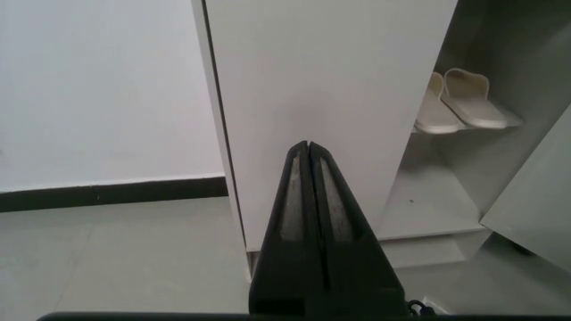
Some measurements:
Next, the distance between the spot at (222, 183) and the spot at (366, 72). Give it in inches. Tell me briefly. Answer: The 3D distance between the spot at (222, 183) and the spot at (366, 72) comes to 20.8 inches.
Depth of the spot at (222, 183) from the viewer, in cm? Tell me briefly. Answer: The spot at (222, 183) is at a depth of 74.9 centimeters.
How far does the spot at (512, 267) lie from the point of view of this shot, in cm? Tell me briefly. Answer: The spot at (512, 267) sits 64.5 centimeters from the camera.
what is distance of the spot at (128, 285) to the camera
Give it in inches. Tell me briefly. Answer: The depth of the spot at (128, 285) is 24.1 inches.
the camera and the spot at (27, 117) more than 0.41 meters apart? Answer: yes
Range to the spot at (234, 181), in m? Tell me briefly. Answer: In camera coordinates, the spot at (234, 181) has a depth of 0.377 meters.
